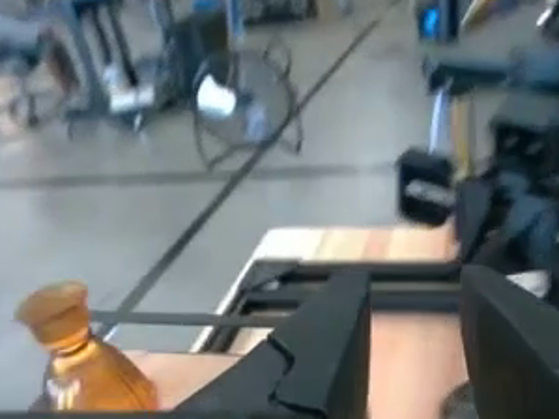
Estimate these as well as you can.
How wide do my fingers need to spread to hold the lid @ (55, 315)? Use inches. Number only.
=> 1.5
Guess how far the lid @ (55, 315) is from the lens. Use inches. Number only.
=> 13.1
